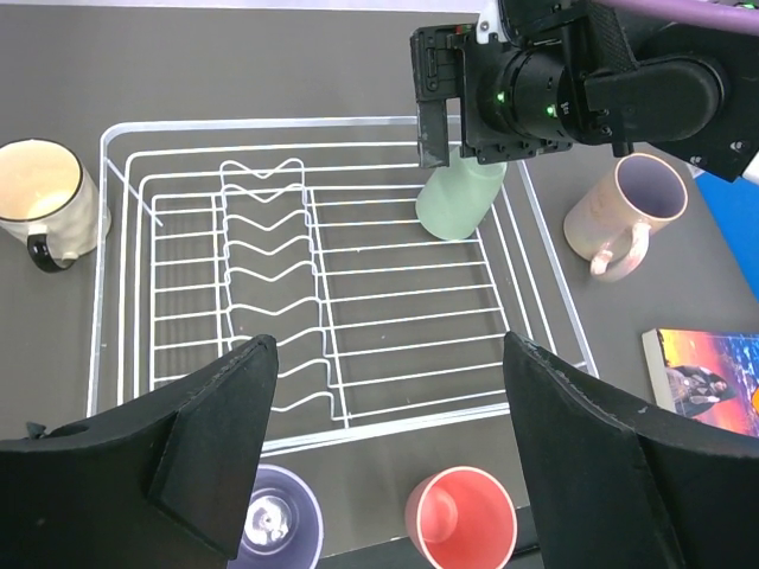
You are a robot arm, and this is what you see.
### After turning this image a quarter turn clockwise, is the lavender tumbler below or above the pink cup?
above

### If a tool sweeps the lavender tumbler leftward in the camera image, does the lavender tumbler get closer to the pink cup?
no

